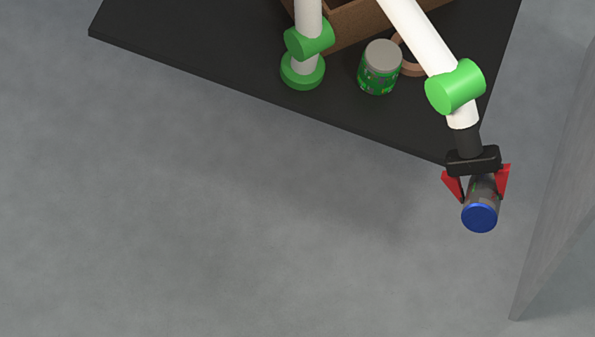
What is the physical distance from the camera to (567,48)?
3.638 metres

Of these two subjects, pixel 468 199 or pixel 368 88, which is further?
pixel 368 88

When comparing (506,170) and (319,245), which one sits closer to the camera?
(506,170)

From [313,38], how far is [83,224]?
937 mm

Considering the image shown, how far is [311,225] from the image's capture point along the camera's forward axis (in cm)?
329.4

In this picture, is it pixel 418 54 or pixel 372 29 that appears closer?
pixel 418 54

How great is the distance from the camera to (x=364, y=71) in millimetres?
2702

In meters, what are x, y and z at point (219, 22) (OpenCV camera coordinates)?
(-0.170, -0.322, 2.798)

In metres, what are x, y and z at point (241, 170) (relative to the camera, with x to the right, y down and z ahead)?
(-0.148, 0.006, 3.342)

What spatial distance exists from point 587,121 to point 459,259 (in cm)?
48.8

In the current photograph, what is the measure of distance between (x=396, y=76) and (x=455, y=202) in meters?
0.742

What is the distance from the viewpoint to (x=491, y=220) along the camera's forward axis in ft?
7.527

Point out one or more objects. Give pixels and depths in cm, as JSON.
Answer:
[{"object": "jar", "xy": [379, 67], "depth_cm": 266.8}]

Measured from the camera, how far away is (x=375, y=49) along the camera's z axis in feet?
8.813

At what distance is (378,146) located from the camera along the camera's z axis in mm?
3423

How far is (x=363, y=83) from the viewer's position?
273.7 centimetres

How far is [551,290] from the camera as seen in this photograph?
3289mm

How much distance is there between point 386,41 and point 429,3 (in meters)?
0.206
